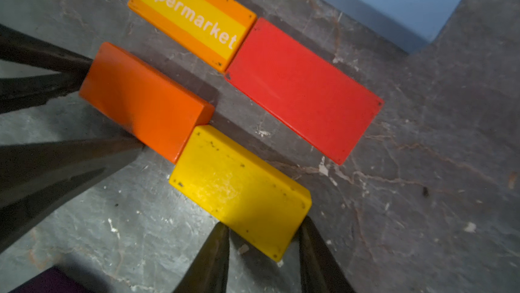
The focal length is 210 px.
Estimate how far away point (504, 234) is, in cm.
8.5
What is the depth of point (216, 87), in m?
0.104
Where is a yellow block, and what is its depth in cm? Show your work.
Position in the image: (241, 188)
Edges: (181, 153), (297, 229)
Size in pixels = sqrt((297 - 181)**2 + (229 - 153)**2) = 139 px
True size ~ 6.0 cm
Distance = focal length * true size / size in pixels = 210 * 6.0 / 139 = 9.1 cm
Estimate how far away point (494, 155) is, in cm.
8.5
